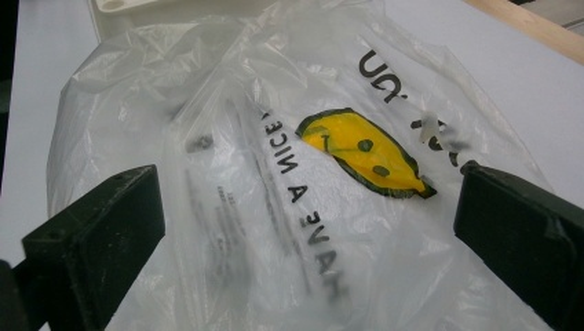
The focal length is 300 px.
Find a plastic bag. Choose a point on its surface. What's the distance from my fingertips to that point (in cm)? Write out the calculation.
Where the fingertips would meet: pixel (315, 182), depth ≈ 11.2 cm
Plastic bag: pixel (321, 138), depth ≈ 23.4 cm
Ahead = object depth − fingertip depth = 23.4 − 11.2 = 12.2 cm
Right of the fingertips ≈ 1.5 cm
Down from the fingertips ≈ -2.7 cm
Total distance = √(ahead² + right² + down²) = √(12.2² + 1.5² + (-2.7)²) = 12.6 cm
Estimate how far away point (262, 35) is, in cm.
25.3
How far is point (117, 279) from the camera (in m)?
0.068
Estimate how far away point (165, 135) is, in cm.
22.4
